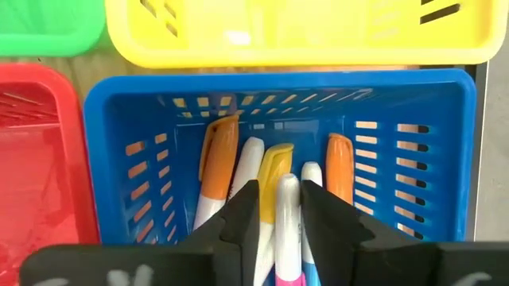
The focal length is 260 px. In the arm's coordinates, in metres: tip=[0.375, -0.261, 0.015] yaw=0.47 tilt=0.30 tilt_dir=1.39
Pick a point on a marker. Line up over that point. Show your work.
Marker: pixel (287, 230)
Where the gripper would land: (280, 188)
Gap right in the picture: about 0.002 m
Gap up in the picture: about -0.018 m
Picture right, in the arm's axes = (cos(yaw), sin(yaw)) = (cos(0.47), sin(0.47)) = (0.892, 0.453)
Picture up, in the arm's axes = (-sin(yaw), cos(yaw)) = (-0.453, 0.892)
Move = gap right * picture right + gap up * picture up = 0.002 * (0.892, 0.453) + (-0.018) * (-0.453, 0.892) = (0.010, -0.015) m
New position = tip + move = (0.375, -0.261) + (0.010, -0.015) = (0.385, -0.276) m
Distance to move = sqrt(0.010^2 + (-0.015)^2) = 0.018 m
Already lined up (within 0.02 m)? 0.018 < 0.02, so yes
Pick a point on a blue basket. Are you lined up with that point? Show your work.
Blue basket: pixel (119, 103)
Where the gripper would land: (280, 188)
Gap right in the picture: about -0.053 m
Gap up in the picture: about 0.033 m
Picture right, in the arm's axes = (cos(yaw), sin(yaw)) = (cos(0.47), sin(0.47)) = (0.892, 0.453)
Picture up, in the arm's axes = (-sin(yaw), cos(yaw)) = (-0.453, 0.892)
Move = gap right * picture right + gap up * picture up = -0.053 * (0.892, 0.453) + 0.033 * (-0.453, 0.892) = (-0.062, 0.005) m
New position = tip + move = (0.375, -0.261) + (-0.062, 0.005) = (0.313, -0.256) m
Distance to move = sqrt((-0.062)^2 + 0.005^2) = 0.062 m
Lined up (within 0.02 m)? 0.062 >= 0.02, so no
